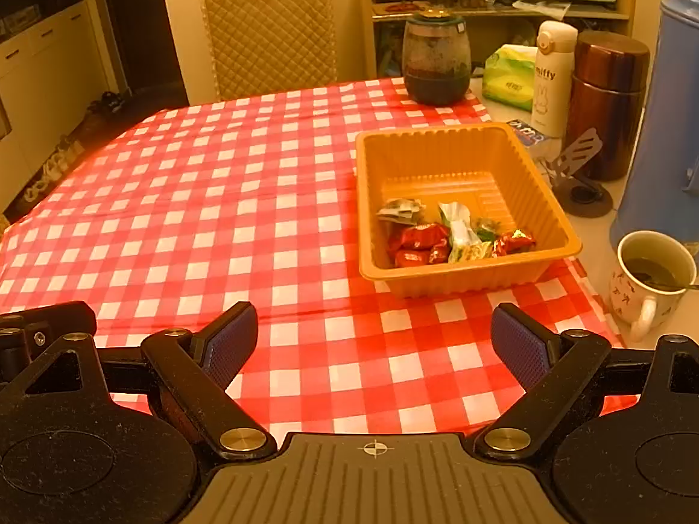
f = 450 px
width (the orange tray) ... 21.5 cm
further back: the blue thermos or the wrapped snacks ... the wrapped snacks
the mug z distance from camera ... 39.8 cm
